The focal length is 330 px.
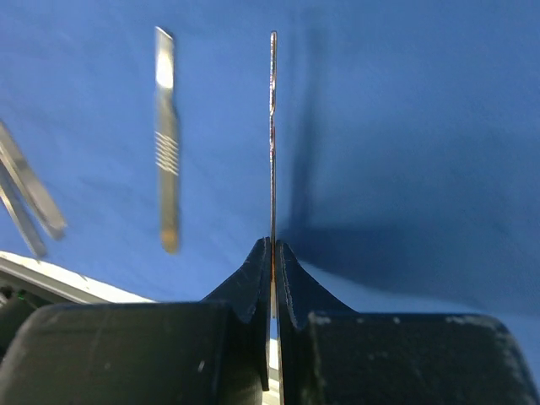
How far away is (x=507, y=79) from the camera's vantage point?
0.085m

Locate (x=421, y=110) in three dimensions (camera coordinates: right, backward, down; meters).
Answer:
(0.043, -0.099, -0.029)

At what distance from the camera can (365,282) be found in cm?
14.6

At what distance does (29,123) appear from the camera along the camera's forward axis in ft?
0.678

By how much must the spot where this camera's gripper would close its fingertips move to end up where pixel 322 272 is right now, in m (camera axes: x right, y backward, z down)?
(0.023, -0.007, 0.013)

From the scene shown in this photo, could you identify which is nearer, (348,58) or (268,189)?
(348,58)

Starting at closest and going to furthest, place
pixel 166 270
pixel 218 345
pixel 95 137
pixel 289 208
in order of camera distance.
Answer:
pixel 218 345
pixel 289 208
pixel 95 137
pixel 166 270

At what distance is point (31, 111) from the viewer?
19.8 centimetres

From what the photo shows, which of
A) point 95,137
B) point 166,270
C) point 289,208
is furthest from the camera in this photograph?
point 166,270

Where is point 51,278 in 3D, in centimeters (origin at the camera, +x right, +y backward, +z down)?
(-26.2, -38.1, 8.3)

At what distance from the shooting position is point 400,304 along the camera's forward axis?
14.3 cm

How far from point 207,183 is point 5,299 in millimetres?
403

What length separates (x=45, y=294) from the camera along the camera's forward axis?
392 mm

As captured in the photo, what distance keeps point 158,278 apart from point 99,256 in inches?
2.50

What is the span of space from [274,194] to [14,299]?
430mm

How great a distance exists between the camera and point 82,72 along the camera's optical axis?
15.9cm

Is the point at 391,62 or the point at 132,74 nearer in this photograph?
the point at 391,62

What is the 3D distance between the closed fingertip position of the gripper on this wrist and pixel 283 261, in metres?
0.038

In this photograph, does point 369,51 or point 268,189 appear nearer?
point 369,51

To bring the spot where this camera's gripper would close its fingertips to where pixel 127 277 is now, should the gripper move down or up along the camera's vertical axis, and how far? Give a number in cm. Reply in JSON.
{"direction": "down", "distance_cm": 3.6}

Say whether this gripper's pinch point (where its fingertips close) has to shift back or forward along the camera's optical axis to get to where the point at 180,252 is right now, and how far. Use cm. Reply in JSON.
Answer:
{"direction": "forward", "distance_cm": 5.7}

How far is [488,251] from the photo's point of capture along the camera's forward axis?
0.112m

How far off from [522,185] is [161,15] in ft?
0.442

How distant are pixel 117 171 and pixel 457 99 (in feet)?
0.570

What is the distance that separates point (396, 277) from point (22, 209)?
30.3 centimetres

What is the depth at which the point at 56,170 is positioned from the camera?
0.731 ft

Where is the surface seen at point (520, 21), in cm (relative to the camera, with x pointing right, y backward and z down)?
(5.8, -7.8, -4.4)
